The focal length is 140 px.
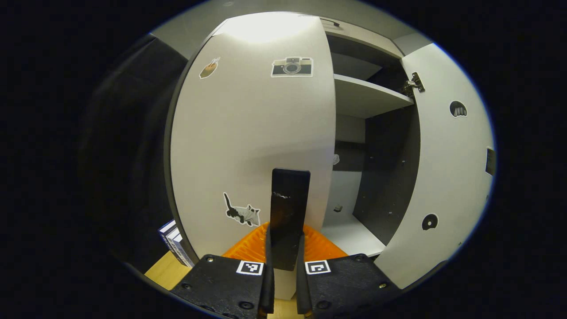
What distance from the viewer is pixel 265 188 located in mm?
172

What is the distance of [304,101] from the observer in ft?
0.466

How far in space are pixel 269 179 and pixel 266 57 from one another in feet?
0.664

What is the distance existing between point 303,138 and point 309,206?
3.29 inches

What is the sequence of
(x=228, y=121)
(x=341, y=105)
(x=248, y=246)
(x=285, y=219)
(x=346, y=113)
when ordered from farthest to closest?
(x=346, y=113)
(x=341, y=105)
(x=228, y=121)
(x=285, y=219)
(x=248, y=246)

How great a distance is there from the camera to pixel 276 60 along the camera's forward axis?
0.154 metres

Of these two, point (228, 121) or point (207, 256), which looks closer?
point (207, 256)

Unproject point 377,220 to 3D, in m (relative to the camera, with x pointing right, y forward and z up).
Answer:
(0.293, 0.336, -0.212)

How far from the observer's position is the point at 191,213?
0.663ft

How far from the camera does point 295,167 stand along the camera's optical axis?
150 mm

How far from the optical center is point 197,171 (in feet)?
0.621

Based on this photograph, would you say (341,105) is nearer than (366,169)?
Yes

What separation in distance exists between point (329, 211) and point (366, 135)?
0.361 meters

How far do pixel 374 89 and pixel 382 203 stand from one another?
0.353 m

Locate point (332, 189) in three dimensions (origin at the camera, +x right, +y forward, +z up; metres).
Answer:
(0.183, 0.493, -0.121)

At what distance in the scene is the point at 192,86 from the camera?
178 mm

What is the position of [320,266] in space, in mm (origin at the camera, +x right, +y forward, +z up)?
(22, 60, -71)

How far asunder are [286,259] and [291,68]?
0.814ft

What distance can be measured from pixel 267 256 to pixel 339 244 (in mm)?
347

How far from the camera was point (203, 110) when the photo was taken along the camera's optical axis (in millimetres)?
179

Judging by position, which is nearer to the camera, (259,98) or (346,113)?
(259,98)

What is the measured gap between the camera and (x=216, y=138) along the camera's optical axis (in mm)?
179

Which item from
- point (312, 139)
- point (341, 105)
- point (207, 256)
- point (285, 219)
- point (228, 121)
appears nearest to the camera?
point (207, 256)
